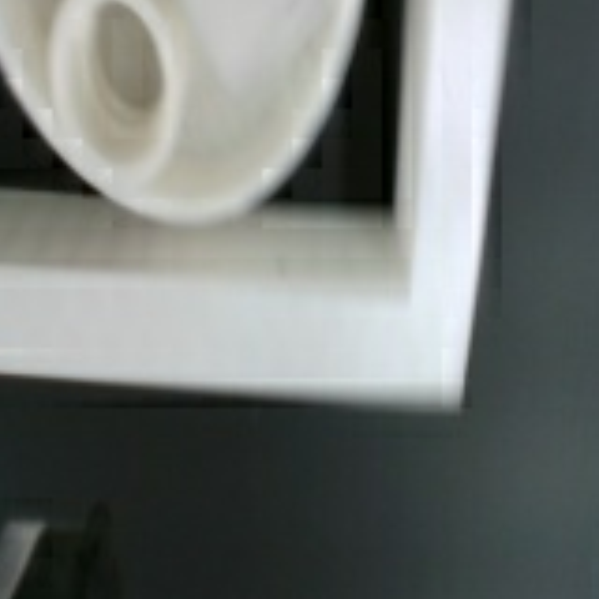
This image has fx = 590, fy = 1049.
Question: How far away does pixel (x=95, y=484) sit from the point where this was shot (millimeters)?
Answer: 228 mm.

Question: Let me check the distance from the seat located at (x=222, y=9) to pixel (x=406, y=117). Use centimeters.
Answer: 5.8 cm.

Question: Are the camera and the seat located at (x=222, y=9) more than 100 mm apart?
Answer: Yes.

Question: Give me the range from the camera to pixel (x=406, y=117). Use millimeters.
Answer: 180 mm.

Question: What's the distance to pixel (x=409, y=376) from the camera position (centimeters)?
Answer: 18.2 cm.

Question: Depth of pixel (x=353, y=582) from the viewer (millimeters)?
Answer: 243 mm.

